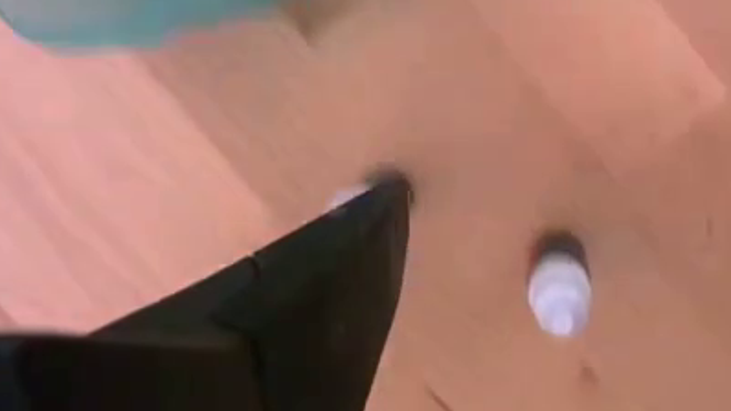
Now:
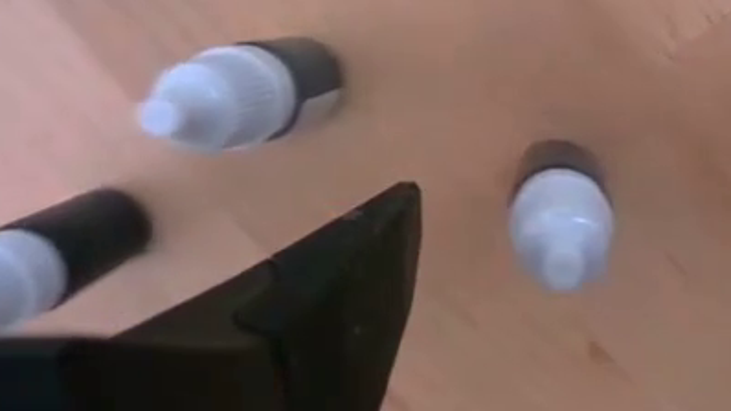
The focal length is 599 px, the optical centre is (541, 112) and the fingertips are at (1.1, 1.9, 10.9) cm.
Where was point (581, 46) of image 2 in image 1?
[569, 165]
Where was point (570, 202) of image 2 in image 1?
[565, 279]
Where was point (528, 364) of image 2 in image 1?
[540, 383]
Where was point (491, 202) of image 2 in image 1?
[511, 270]
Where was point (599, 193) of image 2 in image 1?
[582, 272]
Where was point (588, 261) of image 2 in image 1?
[576, 315]
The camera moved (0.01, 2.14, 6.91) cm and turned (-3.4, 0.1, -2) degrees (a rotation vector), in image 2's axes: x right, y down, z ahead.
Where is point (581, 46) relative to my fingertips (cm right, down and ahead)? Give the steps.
In image 1: (569, 165)
Lens distortion: small
Without the rotation = (569, 165) rotated by (3.4, -0.1, 2) degrees = (567, 130)
Parallax in y = 130 − 46 = 84 px
Pixels from centre = 130 − 112 = 18 px
Depth = (focal length × move down − pixels from centre × move ahead) / parallax = (599 × 2.14 − 18 × 6.91) / 84 = (1281.86 − 124.38) / 84 = 1157.48 / 84 = 13.8 cm
Right of the camera = (x − centre x) × depth / focal length = (581 − 541) × 13.8 / 599 = 0.9 cm
Down from the camera = (y − centre y) × depth / focal length = (46 − 112) × 13.8 / 599 = -1.5 cm
From the fingertips = (right, down, depth) − fingertips = (0.9, -1.5, 13.8) − (1.1, 1.9, 10.9) = (-0.2, -3.4, 2.9) cm
Between the fingers? no
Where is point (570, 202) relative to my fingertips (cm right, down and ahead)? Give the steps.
In image 1: (565, 279)
Lens distortion: small
Without the rotation = (565, 279) rotated by (3.4, -0.1, 2) degrees = (558, 242)
Parallax in y = 242 − 202 = 40 px
Pixels from centre = 242 − 112 = 130 px
Depth = (focal length × move down − pixels from centre × move ahead) / parallax = (599 × 2.14 − 130 × 6.91) / 40 = (1281.86 − 898.3) / 40 = 383.56 / 40 = 9.6 cm
Right of the camera = (x − centre x) × depth / focal length = (570 − 541) × 9.6 / 599 = 0.5 cm
Down from the camera = (y − centre y) × depth / focal length = (202 − 112) × 9.6 / 599 = 1.4 cm
From the fingertips = (right, down, depth) − fingertips = (0.5, 1.4, 9.6) − (1.1, 1.9, 10.9) = (-0.6, -0.5, -1.3) cm
Between the fingers? yes
